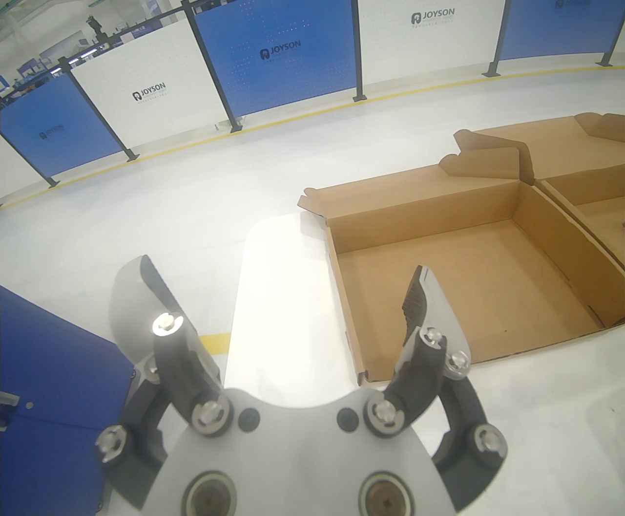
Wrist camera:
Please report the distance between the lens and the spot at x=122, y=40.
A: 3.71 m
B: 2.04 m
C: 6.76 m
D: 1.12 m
B
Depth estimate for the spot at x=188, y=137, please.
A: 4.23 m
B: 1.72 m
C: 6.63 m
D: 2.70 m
D
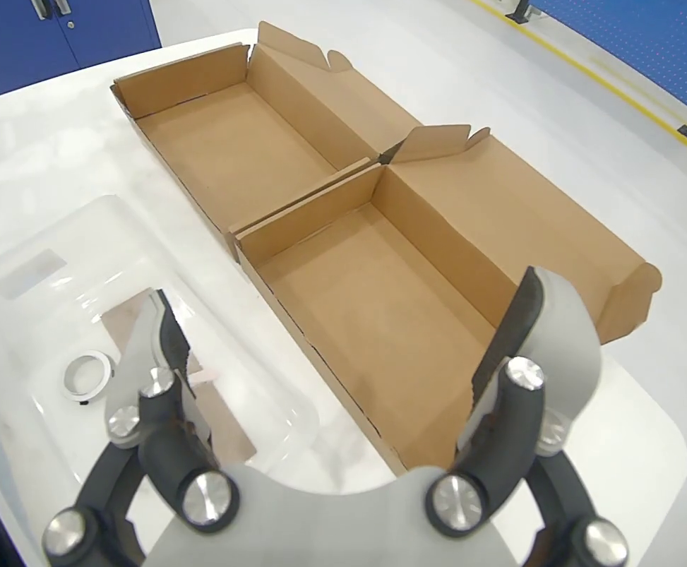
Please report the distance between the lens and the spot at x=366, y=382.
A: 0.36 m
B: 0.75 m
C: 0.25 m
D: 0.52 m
A
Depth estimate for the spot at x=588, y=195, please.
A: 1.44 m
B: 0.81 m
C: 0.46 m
A
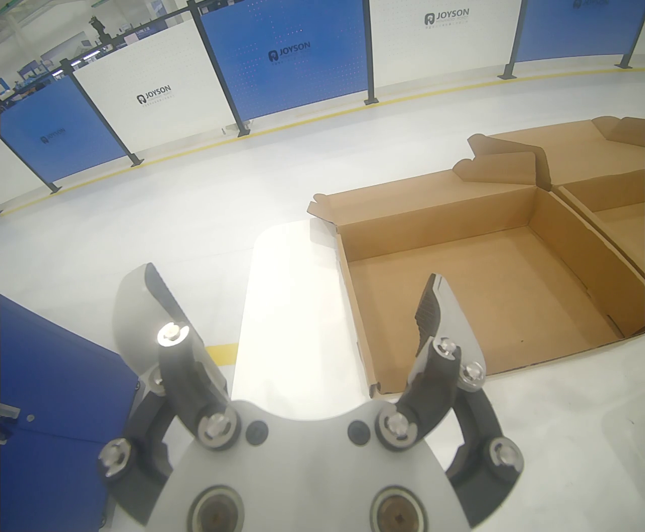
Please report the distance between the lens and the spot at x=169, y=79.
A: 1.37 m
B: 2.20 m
B
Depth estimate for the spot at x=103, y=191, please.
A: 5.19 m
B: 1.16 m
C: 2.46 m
C
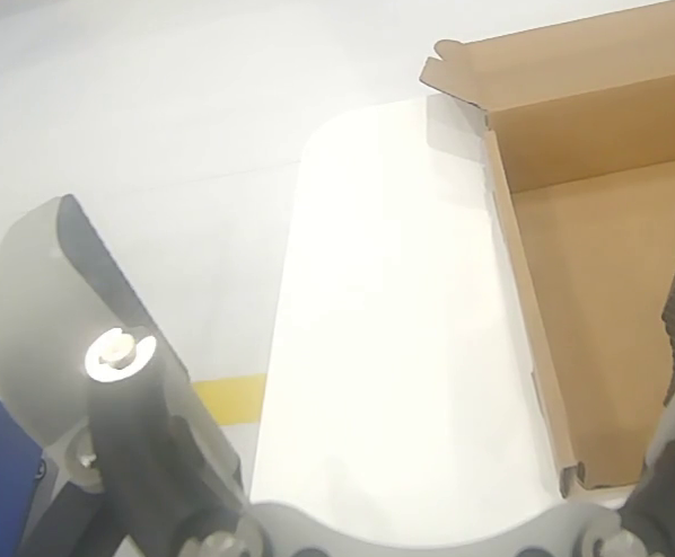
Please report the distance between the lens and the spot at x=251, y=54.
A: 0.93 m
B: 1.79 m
B
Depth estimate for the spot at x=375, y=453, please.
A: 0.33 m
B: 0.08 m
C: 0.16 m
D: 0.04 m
A
